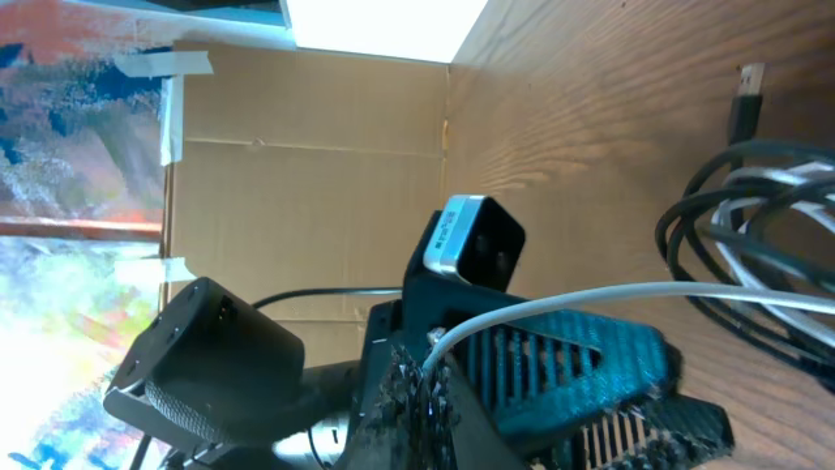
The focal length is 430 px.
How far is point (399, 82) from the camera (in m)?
0.960
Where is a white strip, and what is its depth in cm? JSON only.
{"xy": [184, 63], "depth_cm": 88.7}
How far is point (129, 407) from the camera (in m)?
0.162
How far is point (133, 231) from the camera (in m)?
0.869
